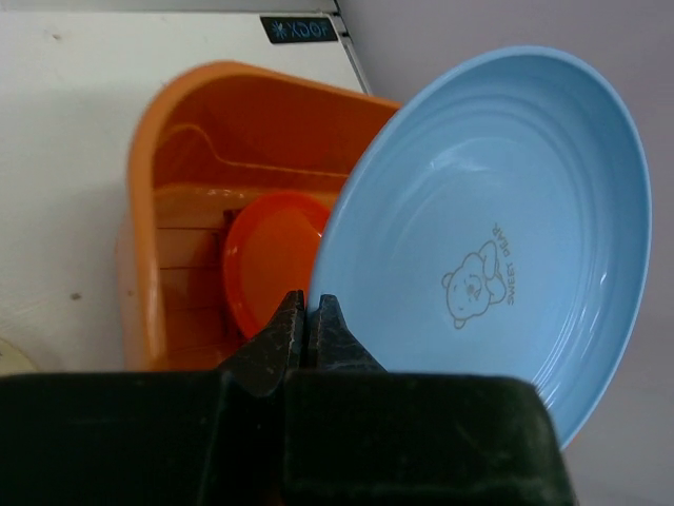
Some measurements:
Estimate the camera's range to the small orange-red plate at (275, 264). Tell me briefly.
Depth: 33.0 centimetres.
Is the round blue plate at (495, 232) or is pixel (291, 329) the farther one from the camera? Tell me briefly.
It's the round blue plate at (495, 232).
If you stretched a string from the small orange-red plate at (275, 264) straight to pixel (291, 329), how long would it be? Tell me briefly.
Roughly 22.8 centimetres.
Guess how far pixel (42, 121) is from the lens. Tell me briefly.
The camera is 30.3 centimetres from pixel (42, 121).
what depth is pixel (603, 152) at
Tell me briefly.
Close to 19.8 centimetres.
